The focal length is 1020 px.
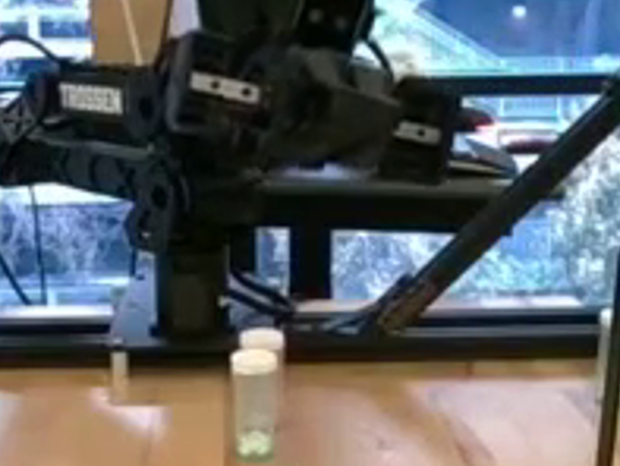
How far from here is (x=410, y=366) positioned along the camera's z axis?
77.9cm

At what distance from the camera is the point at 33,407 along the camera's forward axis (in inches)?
26.77

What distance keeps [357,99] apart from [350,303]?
315 mm

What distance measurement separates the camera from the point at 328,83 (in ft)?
1.928

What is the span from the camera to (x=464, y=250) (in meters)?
0.780

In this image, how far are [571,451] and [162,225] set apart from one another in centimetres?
32.2

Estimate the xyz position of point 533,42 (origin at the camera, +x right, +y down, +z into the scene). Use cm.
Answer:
(63.9, -54.0, 309.4)

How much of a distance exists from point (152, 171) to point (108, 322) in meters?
0.148

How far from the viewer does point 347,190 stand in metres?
1.170

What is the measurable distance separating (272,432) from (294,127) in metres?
0.183

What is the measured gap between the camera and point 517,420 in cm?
67.1

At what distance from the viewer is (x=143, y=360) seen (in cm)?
76.1

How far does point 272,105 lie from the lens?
0.595 meters

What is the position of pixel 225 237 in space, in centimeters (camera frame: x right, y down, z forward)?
(-6.5, 0.5, 76.8)

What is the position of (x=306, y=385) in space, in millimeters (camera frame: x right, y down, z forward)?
(-3, 112, 736)

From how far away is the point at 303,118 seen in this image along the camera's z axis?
592 millimetres
